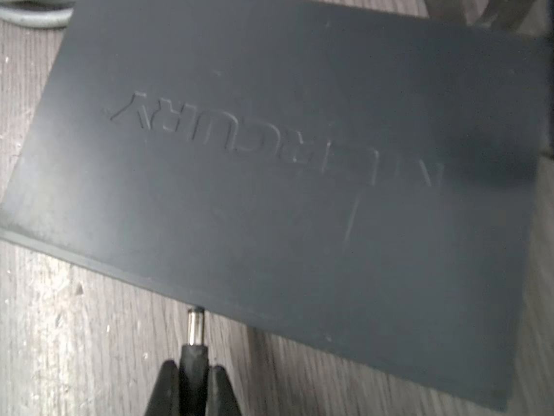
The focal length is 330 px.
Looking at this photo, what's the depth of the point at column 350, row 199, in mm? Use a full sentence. Relative to the camera, the point at column 350, row 199 sits at a depth of 107 millimeters.
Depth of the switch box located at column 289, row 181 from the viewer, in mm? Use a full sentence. The photo places the switch box located at column 289, row 181 at a depth of 106 millimeters.
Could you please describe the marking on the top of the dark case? It has the word MERCURY in block capitals, which appears upside down from this view.
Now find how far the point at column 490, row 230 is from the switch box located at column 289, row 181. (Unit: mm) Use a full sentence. The point at column 490, row 230 lies at a distance from the switch box located at column 289, row 181 of about 57 millimeters.
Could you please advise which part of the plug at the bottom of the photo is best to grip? Its black body, held gently
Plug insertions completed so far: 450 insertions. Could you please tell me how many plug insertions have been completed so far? So far, 450 insertions have been completed.
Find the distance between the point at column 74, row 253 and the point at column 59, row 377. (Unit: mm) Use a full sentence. In the real scene, the point at column 74, row 253 and the point at column 59, row 377 are separated by 52 millimeters, point to point.
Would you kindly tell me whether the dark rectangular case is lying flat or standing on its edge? Lying flat
